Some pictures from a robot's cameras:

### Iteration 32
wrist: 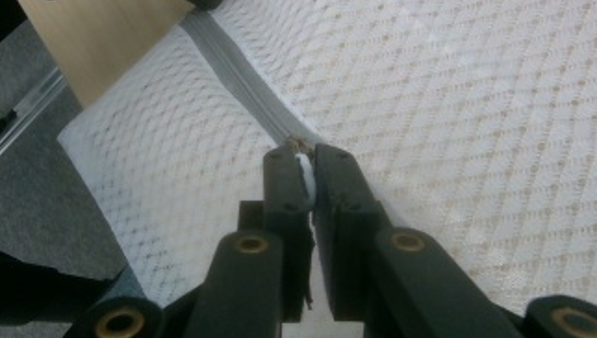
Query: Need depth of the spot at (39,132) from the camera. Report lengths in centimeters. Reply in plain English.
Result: From the look of it, the spot at (39,132) is 107.1 cm from the camera.

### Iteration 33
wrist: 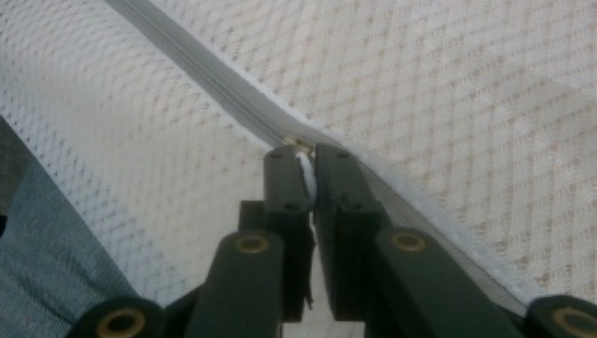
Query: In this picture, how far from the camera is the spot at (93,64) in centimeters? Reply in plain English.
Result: The spot at (93,64) lies at roughly 19.2 cm from the camera.
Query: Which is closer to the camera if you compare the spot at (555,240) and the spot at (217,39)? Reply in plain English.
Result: In the comparison between the spot at (555,240) and the spot at (217,39), the closer to the camera is the spot at (555,240).
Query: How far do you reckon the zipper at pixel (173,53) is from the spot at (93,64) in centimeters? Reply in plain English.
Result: The distance separating the zipper at pixel (173,53) and the spot at (93,64) is roughly 4.3 cm.
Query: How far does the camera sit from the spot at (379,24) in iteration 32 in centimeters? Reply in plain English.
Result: The estimated depth of the spot at (379,24) in iteration 32 from the camera is 16.9 cm.
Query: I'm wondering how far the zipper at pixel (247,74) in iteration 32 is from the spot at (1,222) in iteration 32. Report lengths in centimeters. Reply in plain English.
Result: The segment joining the spot at (1,222) in iteration 32 and the zipper at pixel (247,74) in iteration 32 has a length of 118.8 cm.
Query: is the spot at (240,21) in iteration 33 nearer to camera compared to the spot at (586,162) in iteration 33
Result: no
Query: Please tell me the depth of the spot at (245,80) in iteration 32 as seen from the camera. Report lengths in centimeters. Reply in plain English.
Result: Measured from the camera, the spot at (245,80) in iteration 32 is 18.2 cm away.
